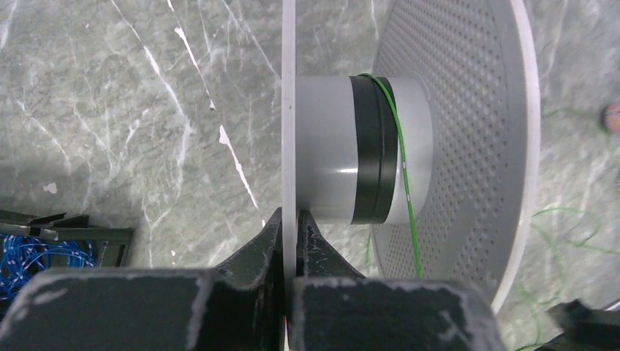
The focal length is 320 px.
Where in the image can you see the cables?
(401, 146)

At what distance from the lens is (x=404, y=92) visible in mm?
153

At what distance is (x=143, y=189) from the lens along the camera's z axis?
332mm

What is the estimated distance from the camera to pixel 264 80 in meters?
0.354

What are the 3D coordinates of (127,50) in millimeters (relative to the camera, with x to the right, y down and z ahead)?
(-190, -133, 326)

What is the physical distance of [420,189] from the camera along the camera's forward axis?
14.7cm

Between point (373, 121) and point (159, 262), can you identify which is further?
point (159, 262)

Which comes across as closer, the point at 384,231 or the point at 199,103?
the point at 384,231

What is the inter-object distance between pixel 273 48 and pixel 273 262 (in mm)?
320

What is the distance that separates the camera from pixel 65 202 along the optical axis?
0.318m

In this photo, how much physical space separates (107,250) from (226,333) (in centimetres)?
30.5

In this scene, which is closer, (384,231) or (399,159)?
(399,159)

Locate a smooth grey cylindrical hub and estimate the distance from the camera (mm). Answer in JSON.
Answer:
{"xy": [325, 146], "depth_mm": 142}

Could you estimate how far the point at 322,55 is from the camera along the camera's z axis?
366mm

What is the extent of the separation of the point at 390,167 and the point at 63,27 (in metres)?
0.362

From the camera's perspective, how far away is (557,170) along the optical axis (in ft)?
1.418

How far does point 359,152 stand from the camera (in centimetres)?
14.3

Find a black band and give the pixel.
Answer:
[369, 146]

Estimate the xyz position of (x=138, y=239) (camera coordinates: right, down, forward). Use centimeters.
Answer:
(-18.0, 6.6, 33.2)

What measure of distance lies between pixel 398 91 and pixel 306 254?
10.1 centimetres
